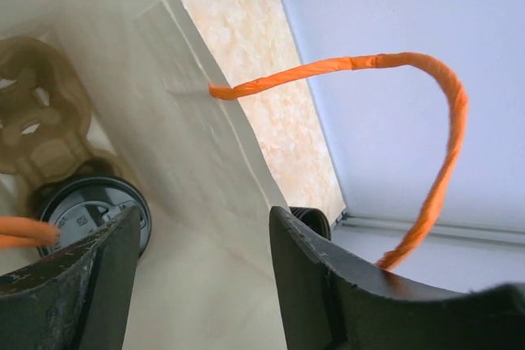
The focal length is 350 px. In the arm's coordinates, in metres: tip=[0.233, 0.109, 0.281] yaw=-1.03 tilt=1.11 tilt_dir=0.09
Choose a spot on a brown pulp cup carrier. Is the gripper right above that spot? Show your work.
Brown pulp cup carrier: pixel (10, 97)
Where the gripper would land: (70, 201)
Offset right in the picture ~ -0.038 m
Offset up in the picture ~ 0.084 m
Picture right, in the arm's axes = (cos(yaw), sin(yaw)) = (cos(-1.03), sin(-1.03)) = (0.515, -0.857)
Picture up, in the arm's axes = (-sin(yaw), cos(yaw)) = (0.857, 0.515)
Move = offset right * picture right + offset up * picture up = -0.038 * (0.515, -0.857) + 0.084 * (0.857, 0.515) = (0.052, 0.076) m
Goal = tip + move = (0.233, 0.109) + (0.052, 0.076) = (0.285, 0.185) m
Length of the move = sqrt(0.052**2 + 0.076**2) = 0.092 m
Lined up (within 0.02 m)? 0.092 >= 0.02, so no
